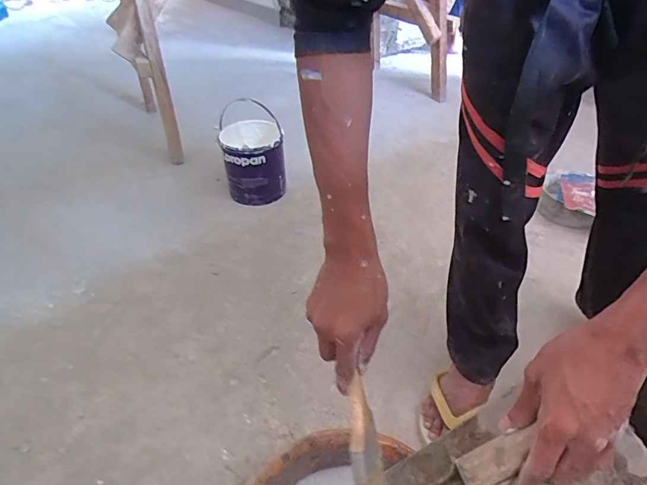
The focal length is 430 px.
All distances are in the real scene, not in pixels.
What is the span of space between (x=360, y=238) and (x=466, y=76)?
10.27 inches

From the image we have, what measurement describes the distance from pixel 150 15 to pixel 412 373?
1206 mm

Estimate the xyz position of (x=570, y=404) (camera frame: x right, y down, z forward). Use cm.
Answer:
(17.4, 11.4, 30.3)

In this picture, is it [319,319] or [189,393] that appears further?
[189,393]

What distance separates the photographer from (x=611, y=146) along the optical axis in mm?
613

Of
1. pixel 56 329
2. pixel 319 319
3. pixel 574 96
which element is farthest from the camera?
pixel 56 329

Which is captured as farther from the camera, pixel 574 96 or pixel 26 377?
pixel 26 377

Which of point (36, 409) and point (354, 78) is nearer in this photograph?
point (354, 78)

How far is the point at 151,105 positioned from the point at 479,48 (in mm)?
1656

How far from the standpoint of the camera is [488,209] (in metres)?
0.516

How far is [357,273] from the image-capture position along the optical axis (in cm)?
39.7

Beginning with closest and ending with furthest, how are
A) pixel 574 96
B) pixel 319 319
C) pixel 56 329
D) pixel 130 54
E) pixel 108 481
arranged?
pixel 319 319, pixel 574 96, pixel 108 481, pixel 56 329, pixel 130 54

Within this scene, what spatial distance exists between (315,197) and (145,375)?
82.5 cm

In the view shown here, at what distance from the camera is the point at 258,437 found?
74.2 centimetres

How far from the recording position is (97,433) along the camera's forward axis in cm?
74.7

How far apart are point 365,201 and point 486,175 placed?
0.632 feet

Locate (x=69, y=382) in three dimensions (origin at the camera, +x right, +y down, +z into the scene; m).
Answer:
(-0.488, 0.269, 0.828)

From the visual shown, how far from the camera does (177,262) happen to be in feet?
3.631

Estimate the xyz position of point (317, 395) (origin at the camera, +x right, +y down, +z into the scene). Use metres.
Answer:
(-0.012, 0.287, 0.805)

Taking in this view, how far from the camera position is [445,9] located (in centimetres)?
165.1

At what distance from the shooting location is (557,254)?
1.118 meters

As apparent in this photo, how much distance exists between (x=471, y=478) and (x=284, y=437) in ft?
1.538

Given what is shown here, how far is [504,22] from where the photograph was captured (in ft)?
1.479
